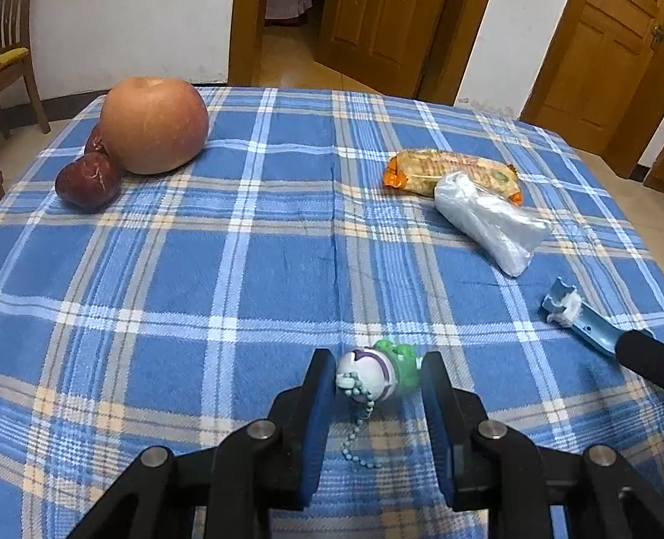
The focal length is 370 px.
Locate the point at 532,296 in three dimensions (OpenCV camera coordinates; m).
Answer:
(0.115, 0.016, 0.188)

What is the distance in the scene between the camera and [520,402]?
144mm

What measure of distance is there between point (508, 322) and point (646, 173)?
250.5 cm

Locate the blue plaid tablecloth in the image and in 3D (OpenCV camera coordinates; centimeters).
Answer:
[178, 290], at (-7.5, 1.0, 16.7)

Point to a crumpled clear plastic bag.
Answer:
[485,218]

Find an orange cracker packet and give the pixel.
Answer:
[455, 171]

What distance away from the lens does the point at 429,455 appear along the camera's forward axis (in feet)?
0.417

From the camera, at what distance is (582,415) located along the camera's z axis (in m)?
0.139

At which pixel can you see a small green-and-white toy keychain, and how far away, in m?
[381,370], 0.110 m

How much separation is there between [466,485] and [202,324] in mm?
130

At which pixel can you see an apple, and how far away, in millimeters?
[154, 123], 190 millimeters

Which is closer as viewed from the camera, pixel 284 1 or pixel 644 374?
pixel 644 374

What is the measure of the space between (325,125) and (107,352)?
23.5 centimetres

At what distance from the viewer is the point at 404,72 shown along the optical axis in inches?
63.18

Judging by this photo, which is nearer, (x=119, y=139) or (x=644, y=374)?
(x=644, y=374)

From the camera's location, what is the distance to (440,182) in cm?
20.0

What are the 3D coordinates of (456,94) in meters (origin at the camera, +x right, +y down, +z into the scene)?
(0.519, -0.766, 1.394)

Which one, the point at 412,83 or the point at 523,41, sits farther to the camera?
the point at 412,83

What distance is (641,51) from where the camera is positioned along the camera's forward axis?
122.7 centimetres

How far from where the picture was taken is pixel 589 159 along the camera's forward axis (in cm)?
173.0

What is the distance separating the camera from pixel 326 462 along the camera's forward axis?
123mm

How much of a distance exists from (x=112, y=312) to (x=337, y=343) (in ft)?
0.361
